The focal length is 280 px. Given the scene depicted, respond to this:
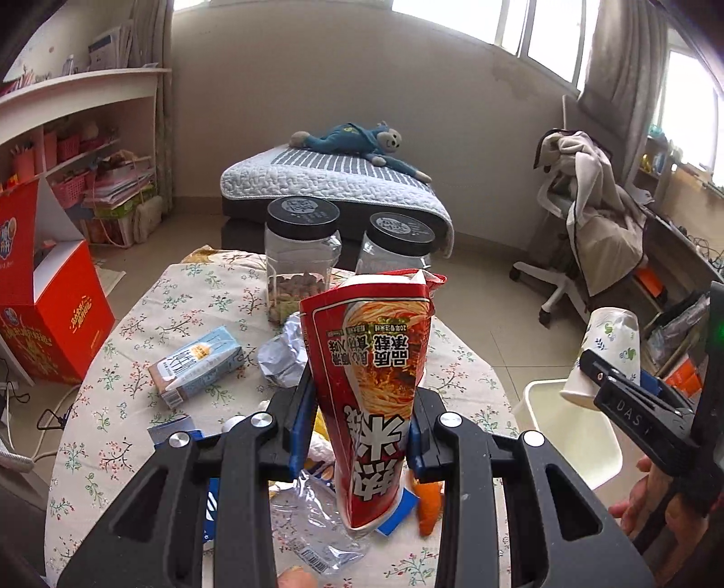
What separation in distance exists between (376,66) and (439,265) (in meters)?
0.896

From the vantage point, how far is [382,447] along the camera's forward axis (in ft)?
0.251

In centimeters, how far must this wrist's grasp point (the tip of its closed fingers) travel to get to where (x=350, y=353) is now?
5.4

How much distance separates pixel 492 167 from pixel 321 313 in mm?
1346

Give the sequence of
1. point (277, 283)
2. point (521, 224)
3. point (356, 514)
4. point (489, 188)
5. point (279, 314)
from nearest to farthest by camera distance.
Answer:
point (356, 514), point (277, 283), point (279, 314), point (489, 188), point (521, 224)

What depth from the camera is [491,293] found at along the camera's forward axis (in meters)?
1.085

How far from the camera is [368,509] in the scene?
7.9 centimetres

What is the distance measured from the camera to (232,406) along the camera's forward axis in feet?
0.925

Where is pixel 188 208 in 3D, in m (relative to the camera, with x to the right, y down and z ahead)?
(-0.816, -0.445, 1.131)

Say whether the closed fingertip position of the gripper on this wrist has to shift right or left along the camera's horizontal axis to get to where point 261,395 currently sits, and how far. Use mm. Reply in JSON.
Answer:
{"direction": "left", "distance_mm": 112}

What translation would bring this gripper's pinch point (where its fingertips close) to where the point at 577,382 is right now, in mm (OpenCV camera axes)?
(176, 31, 33)

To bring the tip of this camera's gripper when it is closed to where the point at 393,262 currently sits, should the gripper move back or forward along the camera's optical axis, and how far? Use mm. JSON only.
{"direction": "forward", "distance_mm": 215}

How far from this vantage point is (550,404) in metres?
0.420

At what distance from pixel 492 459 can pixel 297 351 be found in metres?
0.242

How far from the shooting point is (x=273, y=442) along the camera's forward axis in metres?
0.070

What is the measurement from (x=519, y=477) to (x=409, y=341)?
51 millimetres

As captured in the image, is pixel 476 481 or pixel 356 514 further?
pixel 356 514

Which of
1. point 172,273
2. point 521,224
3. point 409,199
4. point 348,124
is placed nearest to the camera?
point 172,273

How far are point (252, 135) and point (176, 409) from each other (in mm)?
1122

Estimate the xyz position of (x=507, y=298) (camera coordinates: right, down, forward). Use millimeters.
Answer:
(654, -6, 1086)

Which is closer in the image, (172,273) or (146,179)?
(172,273)

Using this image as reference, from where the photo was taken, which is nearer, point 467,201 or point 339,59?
point 339,59

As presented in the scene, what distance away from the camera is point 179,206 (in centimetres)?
111.5

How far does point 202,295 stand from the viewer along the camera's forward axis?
401mm

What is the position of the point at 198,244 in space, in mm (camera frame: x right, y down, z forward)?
(-629, -222, 973)

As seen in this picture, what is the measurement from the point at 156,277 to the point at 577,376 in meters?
1.081

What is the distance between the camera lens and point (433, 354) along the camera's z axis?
0.407 metres
